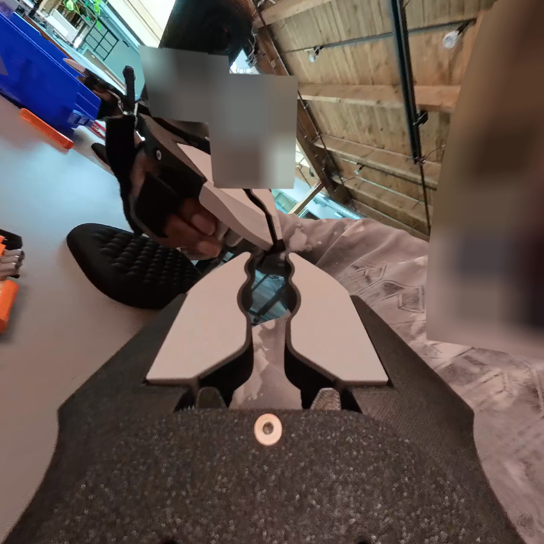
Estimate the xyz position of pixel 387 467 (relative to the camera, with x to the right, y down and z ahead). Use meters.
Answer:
(0.022, 0.038, 0.044)

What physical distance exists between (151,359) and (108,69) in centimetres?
647.2

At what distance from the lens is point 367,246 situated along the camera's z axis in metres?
0.349

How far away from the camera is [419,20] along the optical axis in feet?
7.680

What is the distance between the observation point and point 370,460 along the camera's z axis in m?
0.045

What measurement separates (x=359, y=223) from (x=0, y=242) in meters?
0.395

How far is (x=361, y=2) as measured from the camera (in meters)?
2.628

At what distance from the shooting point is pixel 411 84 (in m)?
2.491

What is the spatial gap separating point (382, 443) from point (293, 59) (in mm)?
5777

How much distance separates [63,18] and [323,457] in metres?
6.485

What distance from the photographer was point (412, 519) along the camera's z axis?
1.50 inches

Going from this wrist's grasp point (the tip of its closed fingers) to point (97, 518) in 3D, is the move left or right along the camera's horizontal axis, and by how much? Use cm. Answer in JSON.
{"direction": "left", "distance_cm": 2.7}

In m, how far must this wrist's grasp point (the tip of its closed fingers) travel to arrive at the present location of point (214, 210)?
0.046

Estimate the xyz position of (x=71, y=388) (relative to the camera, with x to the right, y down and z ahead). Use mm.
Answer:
(-122, 70, 138)

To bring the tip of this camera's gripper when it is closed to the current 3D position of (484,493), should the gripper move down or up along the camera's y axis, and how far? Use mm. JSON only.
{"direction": "down", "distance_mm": 52}

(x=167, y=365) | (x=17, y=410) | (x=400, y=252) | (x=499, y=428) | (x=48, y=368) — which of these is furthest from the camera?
(x=400, y=252)

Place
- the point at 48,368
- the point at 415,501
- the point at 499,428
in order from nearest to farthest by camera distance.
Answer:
1. the point at 415,501
2. the point at 48,368
3. the point at 499,428

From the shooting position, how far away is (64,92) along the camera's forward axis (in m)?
0.448

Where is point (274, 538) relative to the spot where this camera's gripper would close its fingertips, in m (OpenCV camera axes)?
(0.002, 0.052, -0.107)

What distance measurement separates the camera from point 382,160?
4.193 meters

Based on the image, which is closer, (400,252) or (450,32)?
(400,252)

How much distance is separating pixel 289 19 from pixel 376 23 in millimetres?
1689

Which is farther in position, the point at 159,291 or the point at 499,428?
the point at 159,291

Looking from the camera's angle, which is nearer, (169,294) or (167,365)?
(167,365)

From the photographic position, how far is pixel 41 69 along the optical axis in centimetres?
42.1

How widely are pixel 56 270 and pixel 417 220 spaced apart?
5852mm

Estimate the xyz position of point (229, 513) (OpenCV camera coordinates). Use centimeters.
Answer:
(-0.7, 4.1, 3.8)
